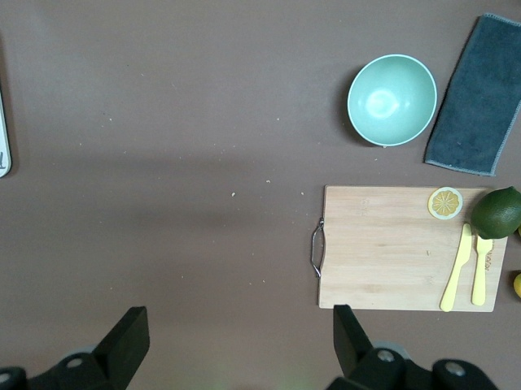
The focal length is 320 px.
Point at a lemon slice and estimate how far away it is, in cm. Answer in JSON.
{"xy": [445, 201], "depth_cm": 54.2}
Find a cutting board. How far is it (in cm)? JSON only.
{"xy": [389, 253], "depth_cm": 57.0}
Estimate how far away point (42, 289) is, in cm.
62.0
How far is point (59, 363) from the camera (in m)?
0.103
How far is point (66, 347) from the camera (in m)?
0.649
